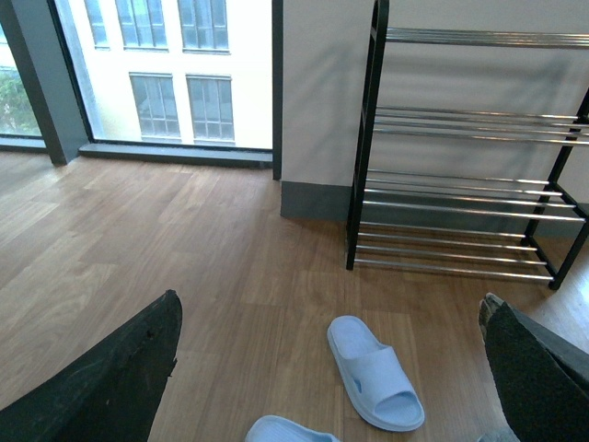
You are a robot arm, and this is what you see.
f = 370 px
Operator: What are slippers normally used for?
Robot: They are worn on the feet for comfort, usually indoors.
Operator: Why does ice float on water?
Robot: Ice floats because it is less dense than liquid water.
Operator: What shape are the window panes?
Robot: Tall rectangles
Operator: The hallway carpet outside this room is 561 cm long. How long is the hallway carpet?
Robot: The hallway carpet is 561 cm long.
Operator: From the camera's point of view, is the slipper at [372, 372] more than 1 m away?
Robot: no
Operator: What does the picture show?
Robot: Light blue slippers lie on a wooden floor between two dark gripper fingers, with an empty black-framed metal rack and large windows behind.
